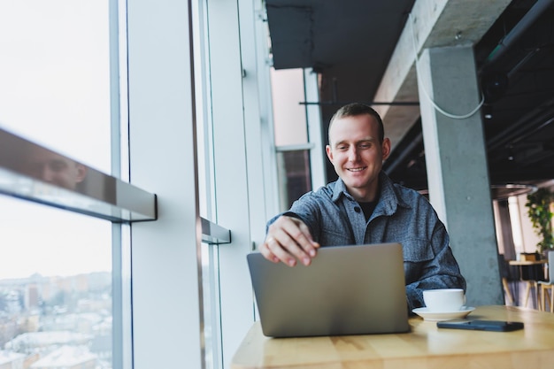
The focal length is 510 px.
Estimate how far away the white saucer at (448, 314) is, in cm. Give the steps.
Opposite edges: (412, 311), (474, 309)
Physical size across the line of sight ≈ 15.8 cm
Size in pixels = sqrt((474 - 412)^2 + (311 - 309)^2) = 62 px
Distance from the camera = focal length * physical size / size in pixels = 510 * 15.8 / 62 = 130.0 cm
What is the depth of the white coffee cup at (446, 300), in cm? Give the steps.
Opposite edges: (423, 300), (464, 298)
Physical size across the line of sight ≈ 10.7 cm
Size in pixels = sqrt((464 - 423)^2 + (300 - 298)^2) = 41 px
Distance from the camera = focal length * physical size / size in pixels = 510 * 10.7 / 41 = 133.1 cm
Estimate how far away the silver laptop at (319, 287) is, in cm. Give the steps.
Opposite edges: (254, 297), (405, 287)
Physical size across the line of sight ≈ 33.5 cm
Size in pixels = sqrt((405 - 254)^2 + (297 - 287)^2) = 151 px
Distance from the camera = focal length * physical size / size in pixels = 510 * 33.5 / 151 = 113.1 cm
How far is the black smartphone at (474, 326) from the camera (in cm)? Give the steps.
Opposite edges: (437, 323), (523, 327)
Physical size across the line of sight ≈ 19.6 cm
Size in pixels = sqrt((523 - 437)^2 + (327 - 323)^2) = 86 px
Distance from the camera = focal length * physical size / size in pixels = 510 * 19.6 / 86 = 116.2 cm
